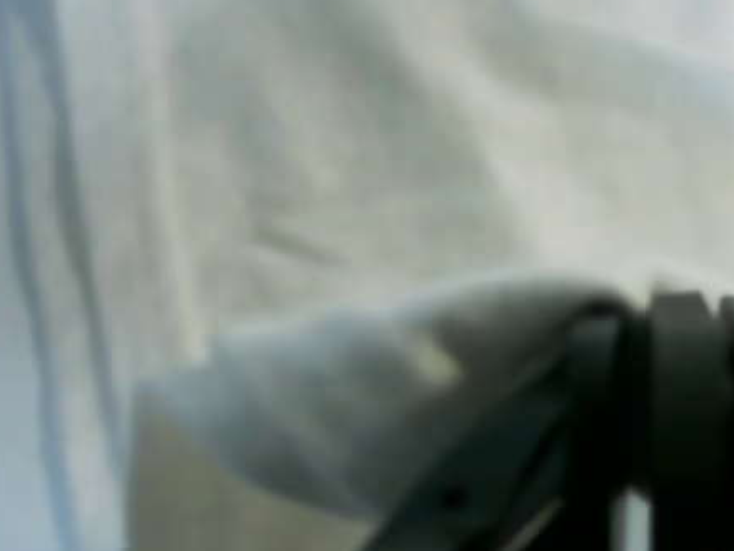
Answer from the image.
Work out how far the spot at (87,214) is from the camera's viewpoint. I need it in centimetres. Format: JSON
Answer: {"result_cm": 21.0}
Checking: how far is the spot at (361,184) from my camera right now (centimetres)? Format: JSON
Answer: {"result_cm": 21.2}
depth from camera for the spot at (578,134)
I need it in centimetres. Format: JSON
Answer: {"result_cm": 21.9}
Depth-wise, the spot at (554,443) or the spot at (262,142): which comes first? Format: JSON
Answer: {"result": "spot at (554,443)"}
